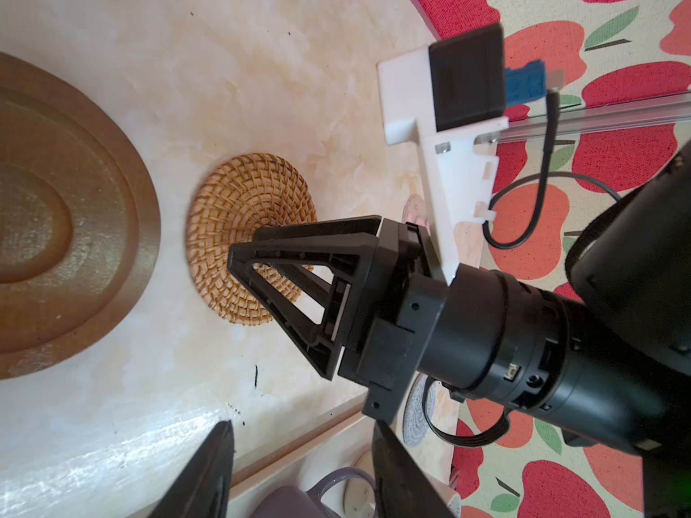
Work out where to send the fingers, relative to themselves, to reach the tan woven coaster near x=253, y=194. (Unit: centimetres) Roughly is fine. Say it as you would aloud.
Left by three centimetres, then up by four centimetres, then forward by thirteen centimetres.
